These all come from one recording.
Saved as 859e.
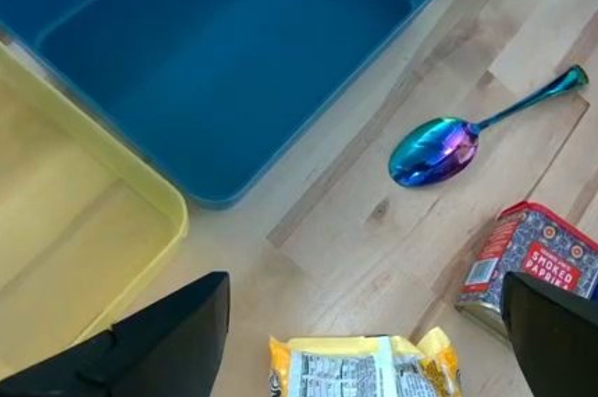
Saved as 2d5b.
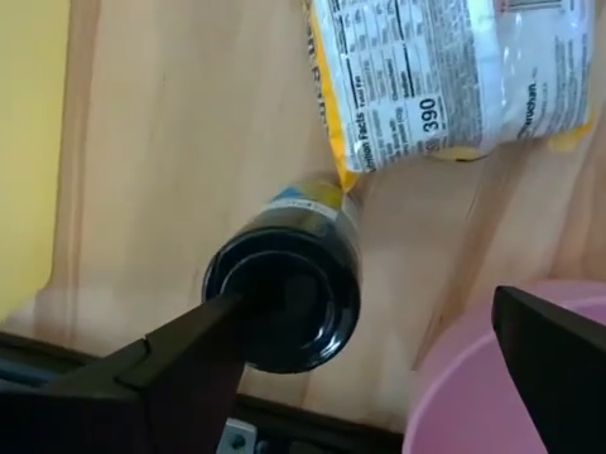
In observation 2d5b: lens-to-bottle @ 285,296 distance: 0.105 metres
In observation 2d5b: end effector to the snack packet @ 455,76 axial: 0.058 metres
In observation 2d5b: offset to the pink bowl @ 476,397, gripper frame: Right by 0.059 metres / down by 0.093 metres / forward by 0.067 metres
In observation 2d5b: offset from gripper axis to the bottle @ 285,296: Left by 0.023 metres / up by 0.004 metres
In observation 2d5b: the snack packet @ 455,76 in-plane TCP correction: Right by 0.031 metres / up by 0.058 metres
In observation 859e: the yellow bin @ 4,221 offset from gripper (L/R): Left by 0.201 metres
